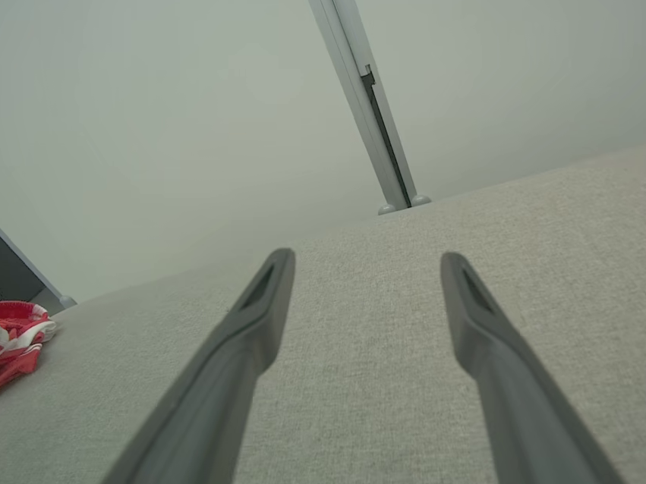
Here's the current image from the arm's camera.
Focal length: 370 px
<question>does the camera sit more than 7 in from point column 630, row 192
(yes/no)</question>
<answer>Yes.</answer>
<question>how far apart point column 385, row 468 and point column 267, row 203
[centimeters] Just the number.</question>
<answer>66.5</answer>
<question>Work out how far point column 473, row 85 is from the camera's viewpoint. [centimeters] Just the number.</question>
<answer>58.3</answer>
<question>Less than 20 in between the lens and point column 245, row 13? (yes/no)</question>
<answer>No.</answer>
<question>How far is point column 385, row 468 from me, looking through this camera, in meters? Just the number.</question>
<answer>0.186</answer>
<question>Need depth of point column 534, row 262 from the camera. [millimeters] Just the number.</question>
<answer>257</answer>
